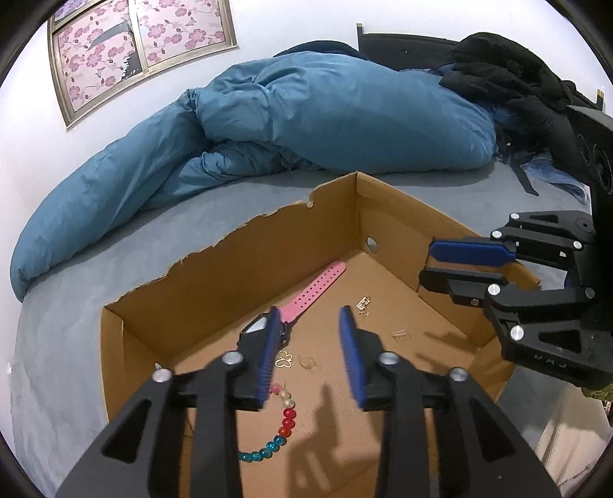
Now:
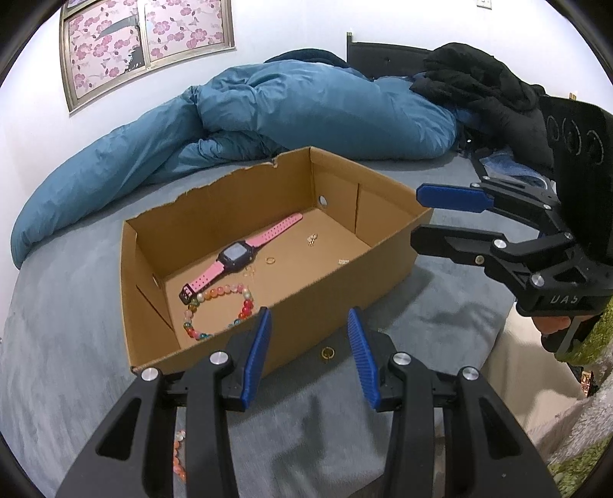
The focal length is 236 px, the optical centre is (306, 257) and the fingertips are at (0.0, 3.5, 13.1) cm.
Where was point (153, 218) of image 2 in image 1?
[140, 300]
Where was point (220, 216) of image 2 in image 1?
[234, 282]
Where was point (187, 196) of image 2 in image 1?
[182, 266]
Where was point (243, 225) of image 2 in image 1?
[267, 286]
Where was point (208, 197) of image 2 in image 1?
[214, 262]
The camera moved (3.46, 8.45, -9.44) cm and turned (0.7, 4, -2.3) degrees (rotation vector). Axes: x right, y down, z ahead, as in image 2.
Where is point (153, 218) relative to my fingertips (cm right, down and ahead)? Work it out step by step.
Match in image 1: (140, 300)
Lens distortion: too large to triangulate
Estimated depth ≈ 25.4 cm
Right of the camera ≈ -19.7 cm
Down from the camera ≈ -5.0 cm
From the fingertips = (right, down, depth) − fingertips = (-19.7, -5.0, 25.4) − (0.0, 3.5, 13.1) = (-19.7, -8.5, 12.3) cm
Would the fingertips close on that exact spot? no
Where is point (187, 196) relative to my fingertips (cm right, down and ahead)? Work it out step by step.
Match in image 1: (182, 266)
Lens distortion: too large to triangulate
Estimated depth ≈ 27.1 cm
Right of the camera ≈ -15.5 cm
Down from the camera ≈ -8.0 cm
From the fingertips = (right, down, depth) − fingertips = (-15.5, -8.0, 27.1) − (0.0, 3.5, 13.1) = (-15.5, -11.5, 14.0) cm
Would the fingertips close on that exact spot? no
